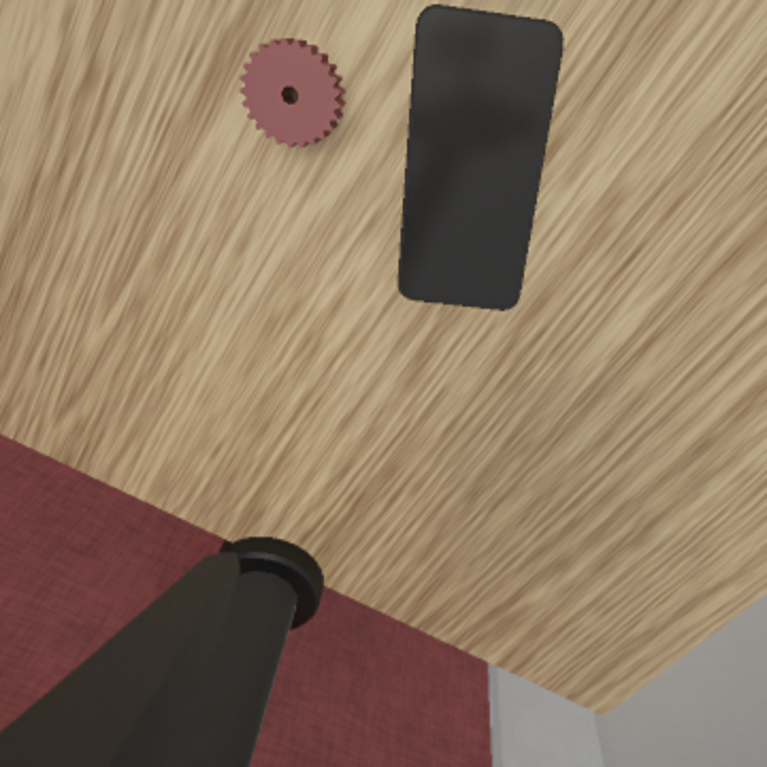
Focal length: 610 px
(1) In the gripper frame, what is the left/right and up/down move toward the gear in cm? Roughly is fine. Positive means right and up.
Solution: [-11, +4]
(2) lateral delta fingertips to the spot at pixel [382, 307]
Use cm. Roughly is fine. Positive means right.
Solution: -6
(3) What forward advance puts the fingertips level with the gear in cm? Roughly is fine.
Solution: 27
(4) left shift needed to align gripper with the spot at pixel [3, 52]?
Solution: Yes
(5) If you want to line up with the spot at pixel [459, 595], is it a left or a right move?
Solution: left
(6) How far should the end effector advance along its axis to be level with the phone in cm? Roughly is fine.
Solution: 28
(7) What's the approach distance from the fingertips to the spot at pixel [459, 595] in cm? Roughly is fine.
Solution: 29
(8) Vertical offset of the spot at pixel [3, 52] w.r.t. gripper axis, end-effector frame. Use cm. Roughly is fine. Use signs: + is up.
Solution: +6
